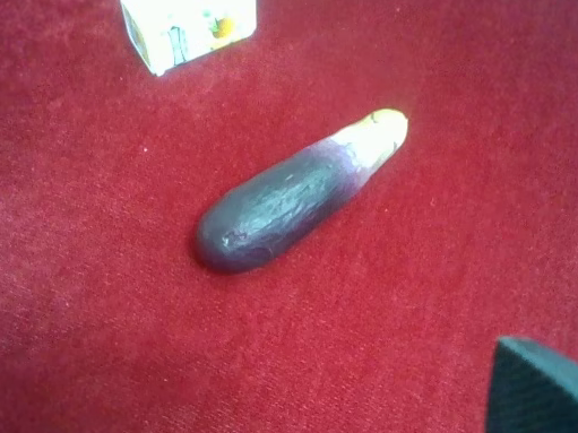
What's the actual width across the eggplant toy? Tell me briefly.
Maybe 3.9 centimetres.
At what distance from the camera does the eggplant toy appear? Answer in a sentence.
The depth is 36.6 centimetres.
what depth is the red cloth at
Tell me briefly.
Looks like 38.0 centimetres.
